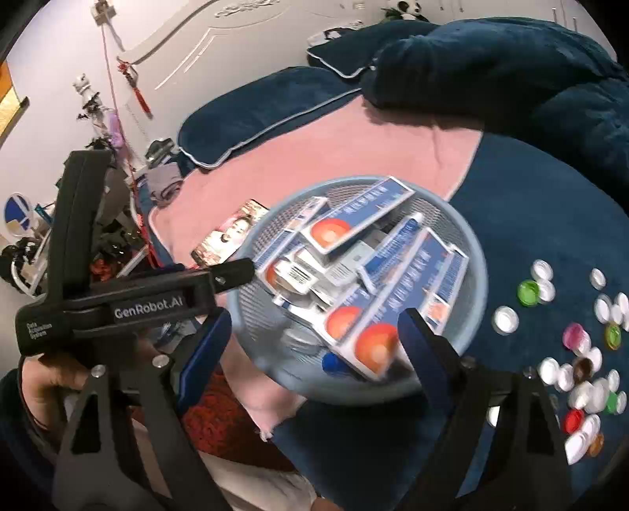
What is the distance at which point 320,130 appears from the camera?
53.7cm

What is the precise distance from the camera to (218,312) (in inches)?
4.02

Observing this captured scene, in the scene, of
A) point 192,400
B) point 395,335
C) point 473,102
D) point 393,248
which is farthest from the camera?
point 473,102

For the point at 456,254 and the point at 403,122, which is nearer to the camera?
the point at 456,254

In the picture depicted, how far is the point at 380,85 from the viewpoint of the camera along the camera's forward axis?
39.5 cm

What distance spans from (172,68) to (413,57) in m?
0.72

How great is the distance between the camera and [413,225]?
0.19 m

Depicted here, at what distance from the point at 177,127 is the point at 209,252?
58.6cm

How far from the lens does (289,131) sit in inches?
22.19

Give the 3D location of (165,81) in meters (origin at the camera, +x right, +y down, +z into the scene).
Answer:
(-0.484, -0.565, 0.516)

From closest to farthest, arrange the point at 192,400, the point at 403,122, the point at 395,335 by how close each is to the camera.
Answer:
the point at 192,400 < the point at 395,335 < the point at 403,122

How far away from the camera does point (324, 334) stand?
0.17m

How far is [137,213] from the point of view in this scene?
0.54 metres

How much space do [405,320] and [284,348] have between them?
0.384 ft

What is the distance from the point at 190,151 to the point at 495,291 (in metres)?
0.68

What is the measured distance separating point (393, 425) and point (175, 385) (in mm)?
195

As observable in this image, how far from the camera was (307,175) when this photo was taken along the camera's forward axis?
43.3 cm

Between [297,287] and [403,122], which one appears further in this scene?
[403,122]

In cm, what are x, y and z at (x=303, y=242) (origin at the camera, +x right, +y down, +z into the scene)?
(-1.1, -1.3, 23.2)

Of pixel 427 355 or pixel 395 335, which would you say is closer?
pixel 427 355

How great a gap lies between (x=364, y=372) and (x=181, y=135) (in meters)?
0.75

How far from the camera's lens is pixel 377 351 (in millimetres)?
137

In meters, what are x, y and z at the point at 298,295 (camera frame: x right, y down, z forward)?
(-0.013, 0.033, 0.199)
